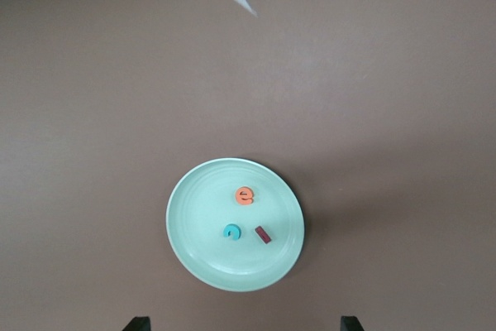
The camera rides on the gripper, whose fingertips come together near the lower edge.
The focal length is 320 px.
end effector move to the green plate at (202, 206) (L/R, U/D, F/B): left: 8.4 cm, up: 2.9 cm, forward: 30.7 cm
